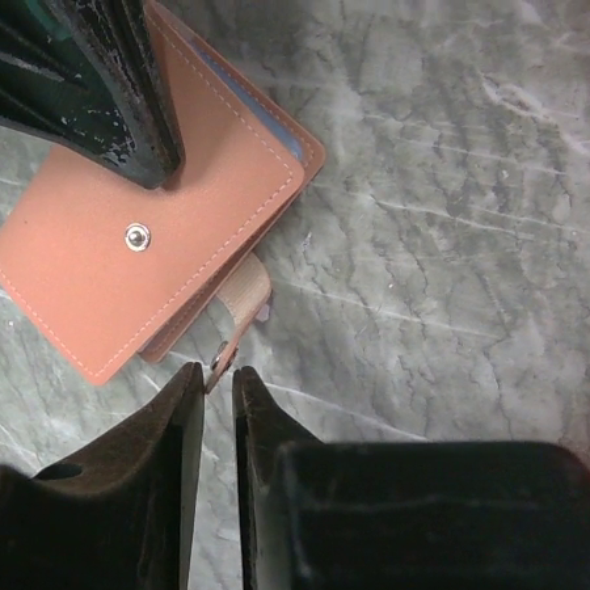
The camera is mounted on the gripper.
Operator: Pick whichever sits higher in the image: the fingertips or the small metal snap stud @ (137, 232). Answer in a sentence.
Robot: The small metal snap stud @ (137, 232) is higher in the image.
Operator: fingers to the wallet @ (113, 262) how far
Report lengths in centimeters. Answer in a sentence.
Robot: Measured from the fingertips, the wallet @ (113, 262) is 5.2 centimetres away.
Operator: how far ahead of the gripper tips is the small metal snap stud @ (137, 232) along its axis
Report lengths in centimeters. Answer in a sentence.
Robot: Along where the gripper points, the separation between its tips and the small metal snap stud @ (137, 232) is 4.0 centimetres.
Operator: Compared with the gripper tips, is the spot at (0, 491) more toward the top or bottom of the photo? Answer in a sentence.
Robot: The spot at (0, 491) is closer to the bottom edge than the gripper tips.
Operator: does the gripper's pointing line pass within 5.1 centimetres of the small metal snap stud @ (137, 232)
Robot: Yes
